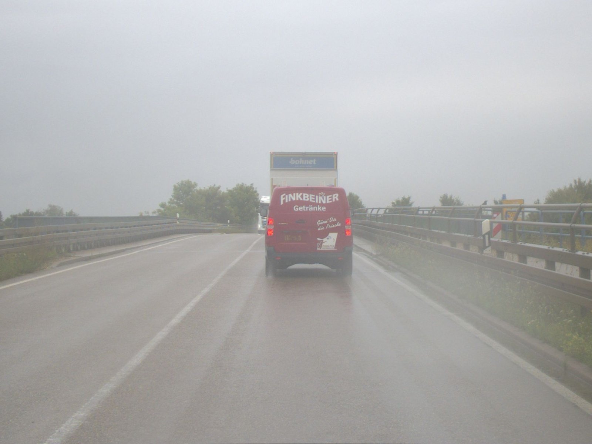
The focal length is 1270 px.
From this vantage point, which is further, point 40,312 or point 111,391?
point 40,312

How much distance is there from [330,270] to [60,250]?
848 cm

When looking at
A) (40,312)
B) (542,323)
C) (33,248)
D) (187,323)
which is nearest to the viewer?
(542,323)

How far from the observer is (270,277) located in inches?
1020

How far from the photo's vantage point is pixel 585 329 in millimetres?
13699

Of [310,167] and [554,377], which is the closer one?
[554,377]

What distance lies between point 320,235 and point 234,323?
9673 millimetres

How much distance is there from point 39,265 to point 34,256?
1.38 m

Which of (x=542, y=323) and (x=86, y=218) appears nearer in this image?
(x=542, y=323)

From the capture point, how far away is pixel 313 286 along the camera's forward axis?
2580 centimetres

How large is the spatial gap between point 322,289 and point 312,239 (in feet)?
11.1

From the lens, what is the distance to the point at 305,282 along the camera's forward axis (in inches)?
1006

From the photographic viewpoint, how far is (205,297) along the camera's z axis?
66.2 feet

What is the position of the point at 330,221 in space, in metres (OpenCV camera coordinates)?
(0.71, -0.02, 25.71)

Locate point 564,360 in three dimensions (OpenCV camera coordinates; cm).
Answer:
(253, 130, 1196)

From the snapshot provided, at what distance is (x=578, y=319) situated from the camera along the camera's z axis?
13.8 m

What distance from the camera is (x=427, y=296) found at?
20.7 m

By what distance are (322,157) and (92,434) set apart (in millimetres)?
38873

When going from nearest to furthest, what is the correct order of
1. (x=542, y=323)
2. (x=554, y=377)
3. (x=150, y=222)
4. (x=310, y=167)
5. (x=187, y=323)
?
1. (x=554, y=377)
2. (x=542, y=323)
3. (x=187, y=323)
4. (x=310, y=167)
5. (x=150, y=222)

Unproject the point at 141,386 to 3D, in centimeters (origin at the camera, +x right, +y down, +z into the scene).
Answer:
(-128, 134, 1046)

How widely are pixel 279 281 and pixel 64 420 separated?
1621 centimetres

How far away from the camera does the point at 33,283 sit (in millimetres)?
23727

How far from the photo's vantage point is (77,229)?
3695 cm
